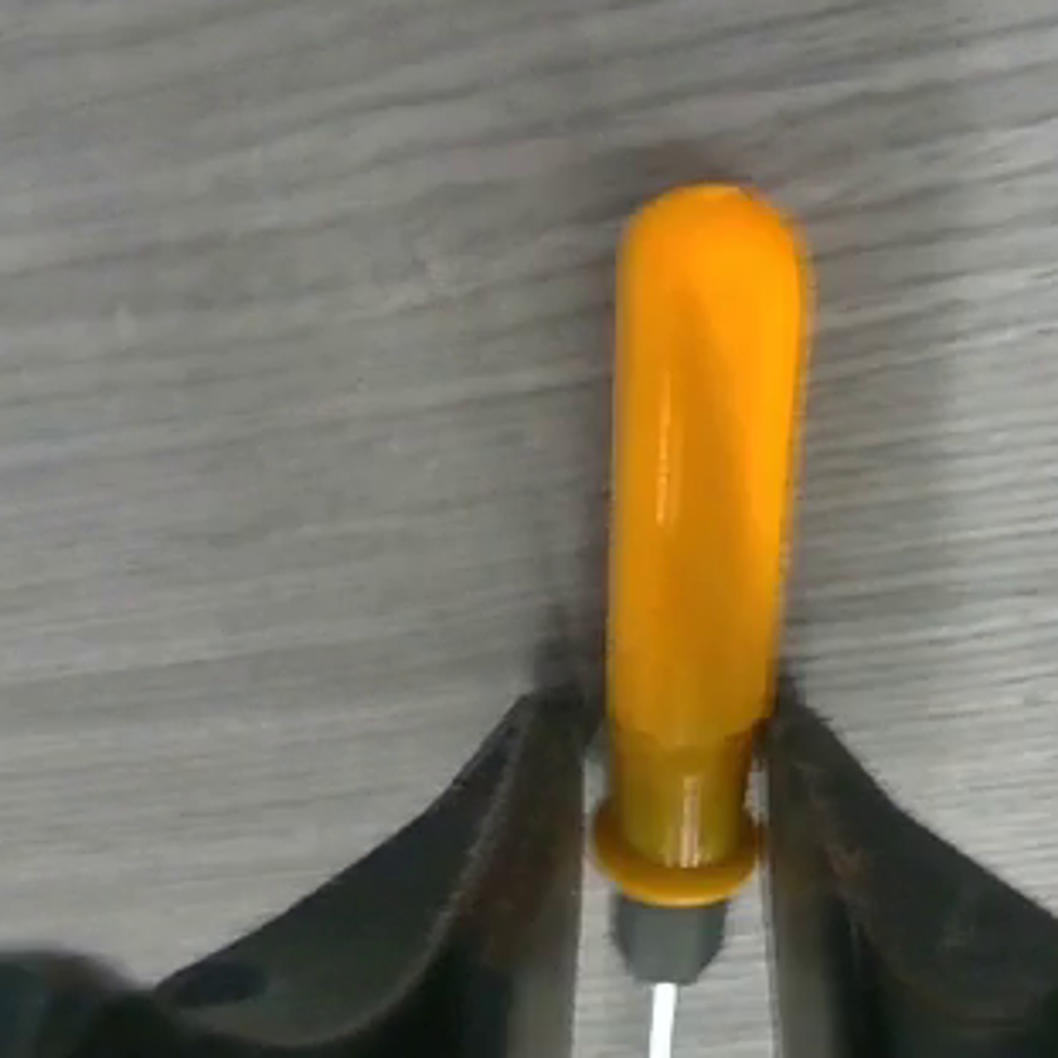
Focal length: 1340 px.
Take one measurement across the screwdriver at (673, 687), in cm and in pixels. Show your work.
Physical size ≈ 1.6 cm
Opposite edges: (610, 685), (769, 692)
Size in the image = √((769 − 610)² + (692 − 685)²) = 159 px
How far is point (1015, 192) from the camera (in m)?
0.119
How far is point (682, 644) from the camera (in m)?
0.127
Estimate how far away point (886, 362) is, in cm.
12.8
